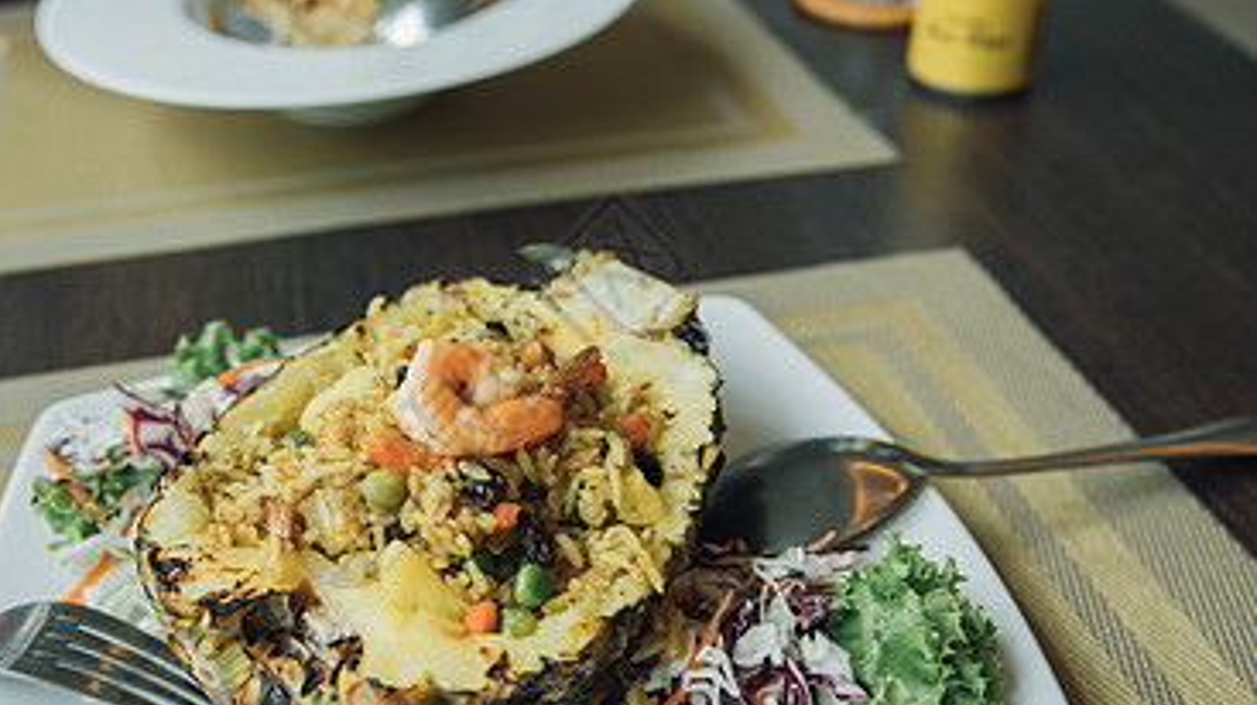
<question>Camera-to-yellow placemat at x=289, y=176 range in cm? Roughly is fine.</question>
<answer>64 cm.</answer>
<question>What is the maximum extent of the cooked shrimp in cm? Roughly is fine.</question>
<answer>5 cm.</answer>
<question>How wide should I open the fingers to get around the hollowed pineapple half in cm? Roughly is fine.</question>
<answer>10 cm.</answer>
